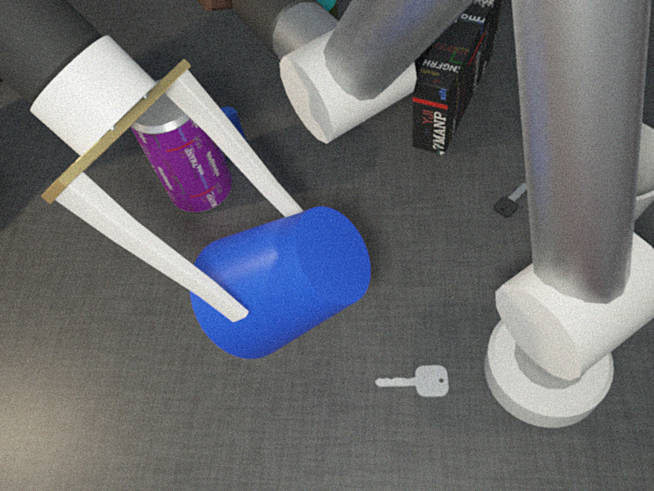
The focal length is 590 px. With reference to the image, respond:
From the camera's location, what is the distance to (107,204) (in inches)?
11.98

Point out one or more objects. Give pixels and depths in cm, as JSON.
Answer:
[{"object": "can", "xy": [183, 156], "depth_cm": 52.1}, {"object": "cup", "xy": [283, 280], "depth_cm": 34.1}, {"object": "key", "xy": [509, 202], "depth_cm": 55.0}]

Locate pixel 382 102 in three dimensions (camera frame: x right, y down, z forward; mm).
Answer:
(40, -102, 418)

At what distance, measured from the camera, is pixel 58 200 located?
303 mm

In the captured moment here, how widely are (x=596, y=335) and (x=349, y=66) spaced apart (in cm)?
21.4

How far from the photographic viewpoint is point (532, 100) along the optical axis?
25.5 centimetres

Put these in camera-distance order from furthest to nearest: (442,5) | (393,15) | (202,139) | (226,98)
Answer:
(226,98), (202,139), (393,15), (442,5)

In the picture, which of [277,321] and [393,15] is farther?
[277,321]

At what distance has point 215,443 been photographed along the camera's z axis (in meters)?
0.464

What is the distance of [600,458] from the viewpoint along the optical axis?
16.71 inches

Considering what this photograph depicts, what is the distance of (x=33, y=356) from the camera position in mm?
526

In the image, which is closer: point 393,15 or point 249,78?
point 393,15

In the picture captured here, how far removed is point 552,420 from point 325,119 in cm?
26.8

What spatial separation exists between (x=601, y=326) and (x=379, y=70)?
19.4cm

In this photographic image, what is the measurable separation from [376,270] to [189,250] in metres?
0.184

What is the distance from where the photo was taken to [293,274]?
0.336 meters

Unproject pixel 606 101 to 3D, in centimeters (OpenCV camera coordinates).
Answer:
(11.5, -5.9, 24.1)

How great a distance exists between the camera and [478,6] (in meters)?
0.576
